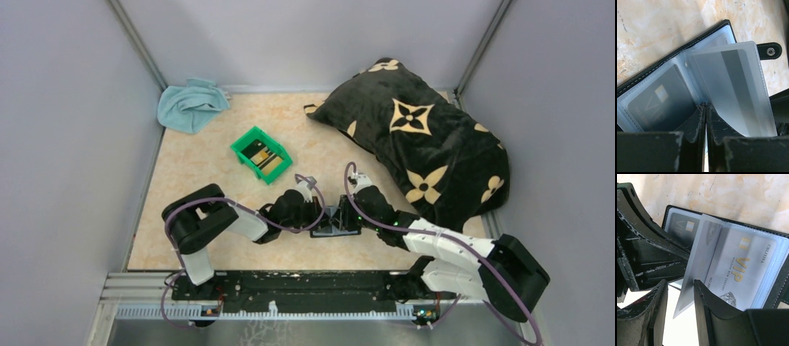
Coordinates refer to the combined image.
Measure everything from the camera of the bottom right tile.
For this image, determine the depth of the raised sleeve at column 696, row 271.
Somewhere near 0.142m.
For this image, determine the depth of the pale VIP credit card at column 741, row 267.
Somewhere near 0.171m.
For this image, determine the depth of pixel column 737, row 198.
Somewhere near 0.170m.
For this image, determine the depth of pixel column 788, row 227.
Somewhere near 0.154m.
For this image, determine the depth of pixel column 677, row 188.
Somewhere near 0.198m.
